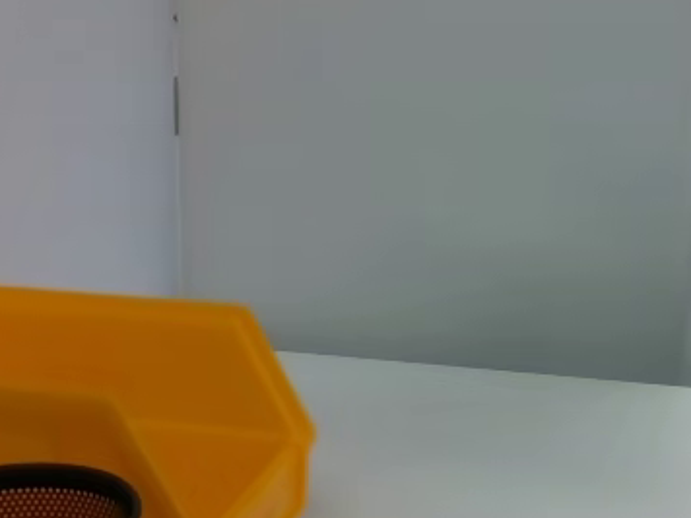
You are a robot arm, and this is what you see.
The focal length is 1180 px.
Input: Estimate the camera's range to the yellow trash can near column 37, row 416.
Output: ~44.4cm
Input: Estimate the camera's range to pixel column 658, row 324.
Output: ~90.1cm
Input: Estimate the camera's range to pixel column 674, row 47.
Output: ~85.7cm
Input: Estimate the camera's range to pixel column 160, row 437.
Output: ~57.3cm
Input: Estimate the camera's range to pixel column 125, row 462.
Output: ~43.8cm
